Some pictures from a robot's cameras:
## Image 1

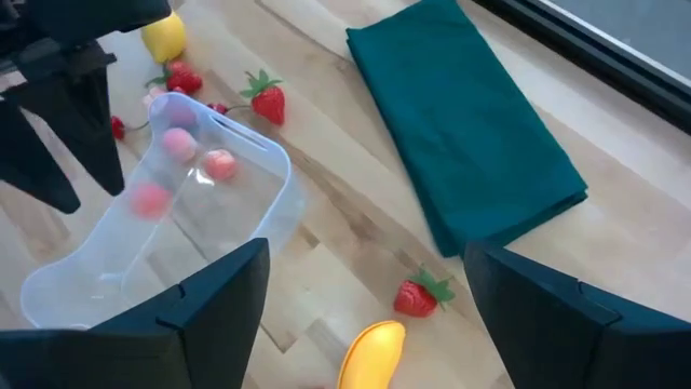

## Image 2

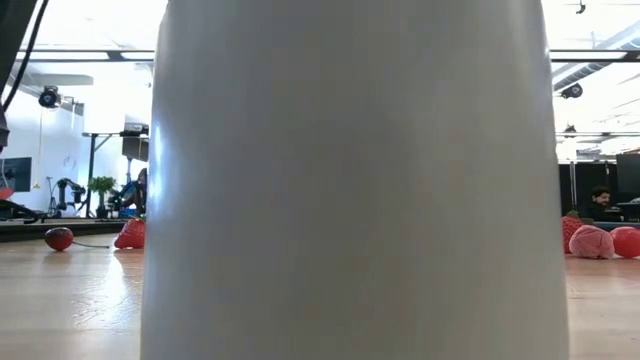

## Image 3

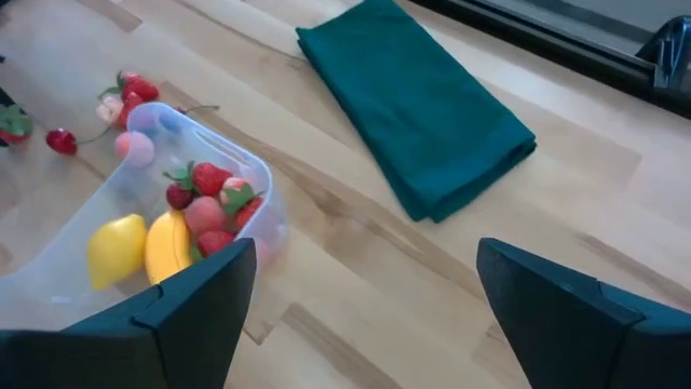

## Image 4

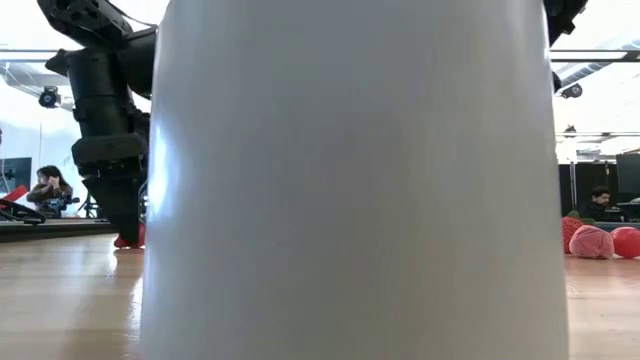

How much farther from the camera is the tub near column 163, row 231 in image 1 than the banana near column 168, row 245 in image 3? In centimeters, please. 6.9
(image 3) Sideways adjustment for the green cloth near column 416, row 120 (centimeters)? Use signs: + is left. -5.4
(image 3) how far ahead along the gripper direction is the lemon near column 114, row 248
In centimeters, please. 14.2
